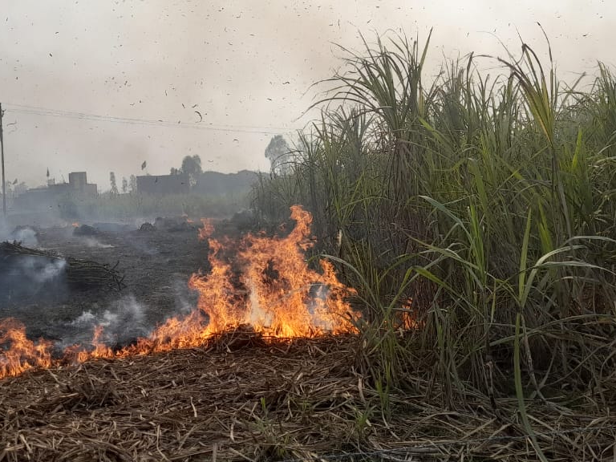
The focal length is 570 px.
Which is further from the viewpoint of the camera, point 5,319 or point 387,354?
point 5,319

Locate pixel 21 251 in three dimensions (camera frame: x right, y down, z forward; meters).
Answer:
(-3.56, 0.25, 7.38)

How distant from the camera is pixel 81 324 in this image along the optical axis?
5422mm

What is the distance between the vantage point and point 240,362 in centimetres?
333

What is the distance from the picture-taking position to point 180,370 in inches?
128

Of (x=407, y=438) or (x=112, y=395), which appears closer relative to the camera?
(x=407, y=438)

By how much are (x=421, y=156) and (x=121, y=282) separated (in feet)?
18.6

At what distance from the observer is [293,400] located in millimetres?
2416

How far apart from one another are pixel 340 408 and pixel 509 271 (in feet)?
3.04

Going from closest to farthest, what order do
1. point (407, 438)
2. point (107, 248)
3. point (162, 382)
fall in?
point (407, 438), point (162, 382), point (107, 248)

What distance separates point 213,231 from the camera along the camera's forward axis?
14342mm

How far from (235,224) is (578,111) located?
11.9 metres

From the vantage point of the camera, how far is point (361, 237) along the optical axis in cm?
391

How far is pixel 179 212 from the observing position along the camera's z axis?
2545 cm

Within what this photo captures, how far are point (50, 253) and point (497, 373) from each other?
690 centimetres

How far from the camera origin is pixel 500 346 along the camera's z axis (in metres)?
2.53

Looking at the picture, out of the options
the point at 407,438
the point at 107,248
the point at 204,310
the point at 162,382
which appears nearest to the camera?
the point at 407,438

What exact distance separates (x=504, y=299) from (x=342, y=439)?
2.99 feet

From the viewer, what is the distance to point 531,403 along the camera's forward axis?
2225 millimetres

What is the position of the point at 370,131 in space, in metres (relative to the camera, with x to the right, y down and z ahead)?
(0.39, -0.61, 3.55)

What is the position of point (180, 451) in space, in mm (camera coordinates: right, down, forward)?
(-456, 792, 2089)

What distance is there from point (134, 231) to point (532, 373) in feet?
51.9

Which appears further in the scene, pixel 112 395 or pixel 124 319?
pixel 124 319
